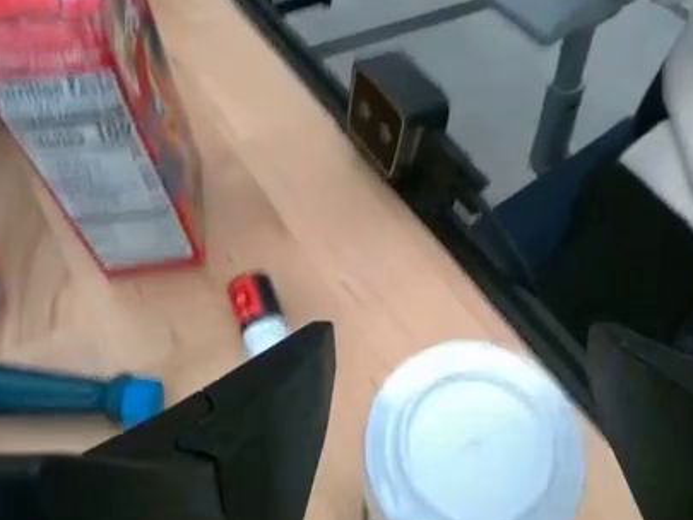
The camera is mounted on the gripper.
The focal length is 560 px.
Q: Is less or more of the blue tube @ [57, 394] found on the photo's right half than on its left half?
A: Less.
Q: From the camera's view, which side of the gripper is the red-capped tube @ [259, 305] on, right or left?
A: Left.
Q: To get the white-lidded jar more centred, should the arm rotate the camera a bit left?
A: No.
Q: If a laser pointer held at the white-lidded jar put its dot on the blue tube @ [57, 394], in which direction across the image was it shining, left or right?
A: Left.
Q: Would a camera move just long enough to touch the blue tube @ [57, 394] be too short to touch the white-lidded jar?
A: No.
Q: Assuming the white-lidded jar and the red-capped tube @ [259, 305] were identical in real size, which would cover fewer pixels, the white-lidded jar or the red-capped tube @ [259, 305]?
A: The red-capped tube.
